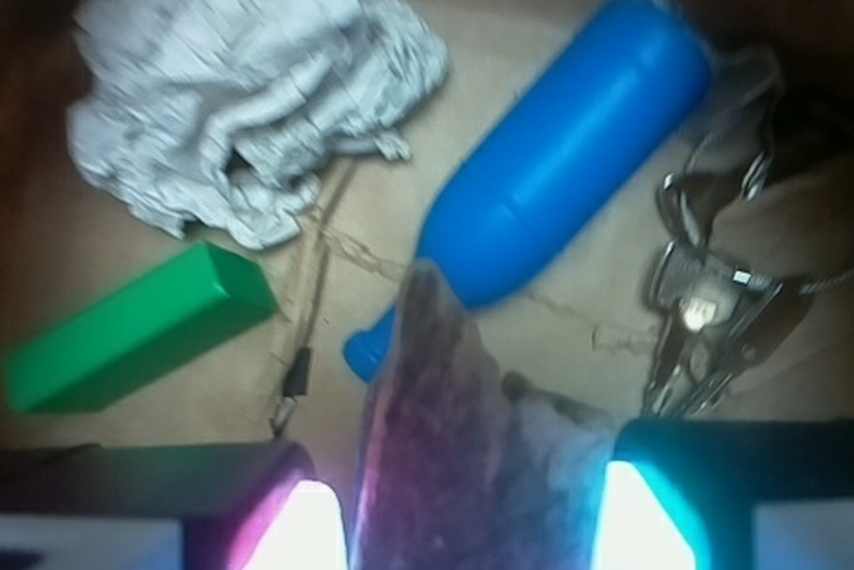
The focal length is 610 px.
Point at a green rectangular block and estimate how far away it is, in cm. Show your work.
Position in the image: (207, 294)
Edges: (10, 403), (257, 267)
Size in pixels = sqrt((257 - 10)^2 + (403 - 267)^2) = 282 px
Real size ≈ 6.8 cm
Depth = focal length * real size / size in pixels = 610 * 6.8 / 282 = 14.7 cm
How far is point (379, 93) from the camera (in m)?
0.146
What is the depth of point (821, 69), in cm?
14.4
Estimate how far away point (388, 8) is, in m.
0.143
